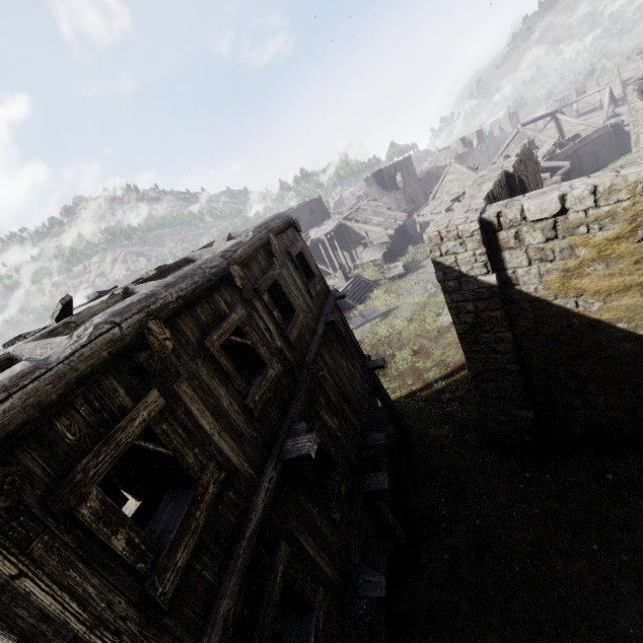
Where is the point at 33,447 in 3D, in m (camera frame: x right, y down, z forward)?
(-2.23, 0.98, 2.52)

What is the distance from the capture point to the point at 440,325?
63.7ft

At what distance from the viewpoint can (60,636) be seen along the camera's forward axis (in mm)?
2250

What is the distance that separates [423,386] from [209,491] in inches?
529

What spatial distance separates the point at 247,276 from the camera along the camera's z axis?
20.4 feet

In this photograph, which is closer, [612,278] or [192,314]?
[192,314]

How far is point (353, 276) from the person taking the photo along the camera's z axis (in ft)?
99.5

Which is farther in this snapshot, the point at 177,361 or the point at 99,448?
the point at 177,361

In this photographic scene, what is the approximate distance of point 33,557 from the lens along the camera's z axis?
2.30m

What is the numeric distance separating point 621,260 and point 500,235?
219cm

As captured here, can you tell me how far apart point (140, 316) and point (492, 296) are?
752cm

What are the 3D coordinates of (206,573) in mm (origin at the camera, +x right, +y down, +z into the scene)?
(-1199, 2620, 3383)

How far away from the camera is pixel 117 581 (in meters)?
2.68

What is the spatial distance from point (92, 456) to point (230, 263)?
12.2 feet

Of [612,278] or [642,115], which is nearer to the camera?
[612,278]

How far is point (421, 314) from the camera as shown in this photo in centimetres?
2146

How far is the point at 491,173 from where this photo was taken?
10.8 m

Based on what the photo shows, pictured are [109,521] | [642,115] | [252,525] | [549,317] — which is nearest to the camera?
[109,521]

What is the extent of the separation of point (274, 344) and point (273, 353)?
200 mm

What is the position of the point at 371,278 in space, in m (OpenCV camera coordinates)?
(5.03, -4.34, 32.61)

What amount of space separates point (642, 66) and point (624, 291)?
60.7 meters

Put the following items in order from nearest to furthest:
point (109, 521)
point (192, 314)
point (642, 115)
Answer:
point (109, 521) → point (192, 314) → point (642, 115)

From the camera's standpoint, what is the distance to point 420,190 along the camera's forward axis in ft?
179
